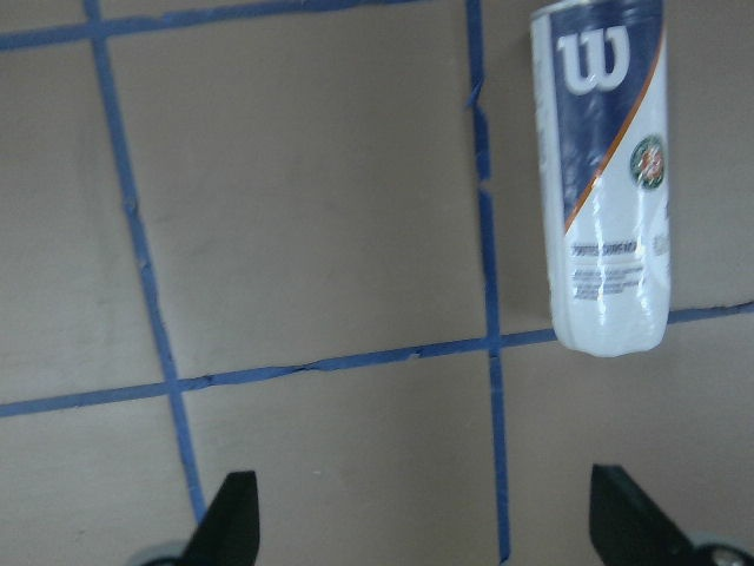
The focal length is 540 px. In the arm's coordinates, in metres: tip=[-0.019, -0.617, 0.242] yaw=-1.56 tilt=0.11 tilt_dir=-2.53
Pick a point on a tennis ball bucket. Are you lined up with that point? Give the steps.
Tennis ball bucket: pixel (603, 177)
Going straight down, the gripper lands at: (376, 304)
Gap right in the picture ≈ 0.131 m
Gap up in the picture ≈ 0.088 m
Picture right, in the arm's axes = (cos(yaw), sin(yaw)) = (cos(-1.56), sin(-1.56)) = (0.011, -1.000)
Picture up, in the arm's axes = (-sin(yaw), cos(yaw)) = (1.000, 0.011)
Move = gap right × picture right + gap up × picture up = 0.131 × (0.011, -1.000) + 0.088 × (1.000, 0.011) = (0.089, -0.130) m
New position = tip + move = (-0.019, -0.617) + (0.089, -0.130) = (0.070, -0.747) m
Distance to move = √(0.089² + (-0.130)²) = 0.158 m
Lined up (within 0.02 m)? 0.158 ≥ 0.02, so no
